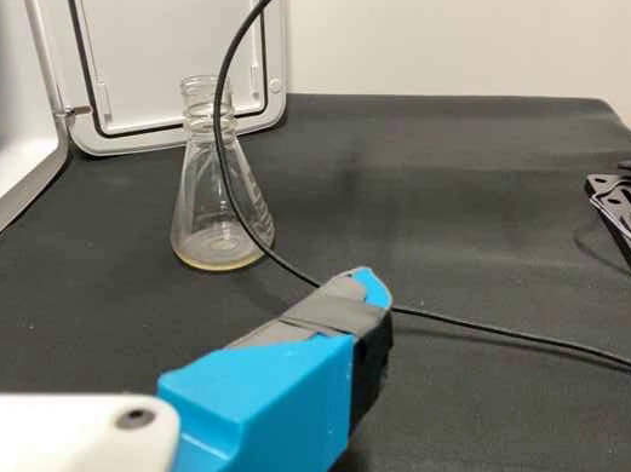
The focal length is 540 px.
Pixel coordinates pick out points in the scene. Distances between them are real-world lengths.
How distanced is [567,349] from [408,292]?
0.098 meters

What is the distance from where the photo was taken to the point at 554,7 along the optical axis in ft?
2.396

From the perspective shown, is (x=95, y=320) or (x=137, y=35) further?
(x=137, y=35)

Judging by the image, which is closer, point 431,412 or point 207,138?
point 431,412

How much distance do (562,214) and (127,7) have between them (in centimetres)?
46.7

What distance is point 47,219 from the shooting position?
467mm

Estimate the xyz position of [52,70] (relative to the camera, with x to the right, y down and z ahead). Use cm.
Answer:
(-26.7, -16.8, 54.1)

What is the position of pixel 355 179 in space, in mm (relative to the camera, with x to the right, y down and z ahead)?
(40, -56, 543)

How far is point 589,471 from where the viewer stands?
252mm

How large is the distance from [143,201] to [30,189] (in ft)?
0.343

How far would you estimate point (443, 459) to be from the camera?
0.256 meters

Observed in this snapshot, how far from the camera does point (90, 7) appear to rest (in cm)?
54.1

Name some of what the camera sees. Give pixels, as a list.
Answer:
- black cable (259, 9)
- clear empty conical flask (221, 200)

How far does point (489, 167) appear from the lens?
0.565 m

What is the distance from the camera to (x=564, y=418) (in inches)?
10.99

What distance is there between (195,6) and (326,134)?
20.7 centimetres

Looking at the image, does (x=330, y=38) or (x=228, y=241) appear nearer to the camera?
(x=228, y=241)

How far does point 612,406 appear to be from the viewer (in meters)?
0.287
